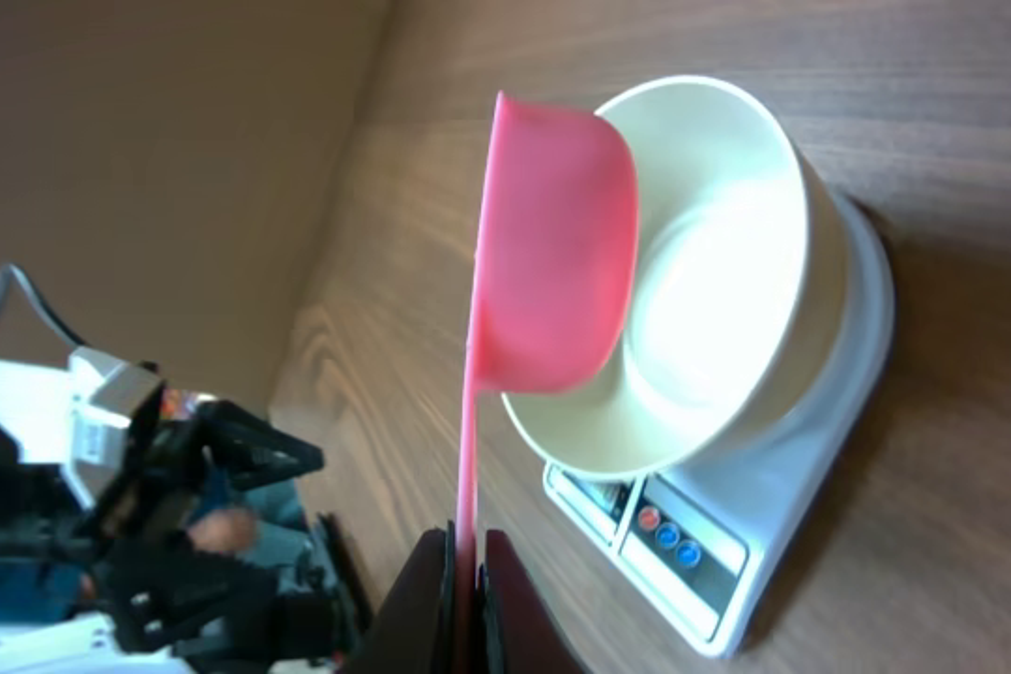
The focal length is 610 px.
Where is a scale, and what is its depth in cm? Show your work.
Position in the image: (691, 527)
Edge pixels: (625, 573), (891, 321)
Size in pixels = √((891 - 625)² + (573 - 321)²) = 366 px
Real size ≈ 17.8 cm
Distance from the camera = focal length × real size / size in pixels = 610 × 17.8 / 366 = 29.7 cm
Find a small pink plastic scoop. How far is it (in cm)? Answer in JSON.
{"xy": [558, 234], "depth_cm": 11.8}
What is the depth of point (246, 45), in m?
0.838
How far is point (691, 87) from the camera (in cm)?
23.4
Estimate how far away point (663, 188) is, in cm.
30.3
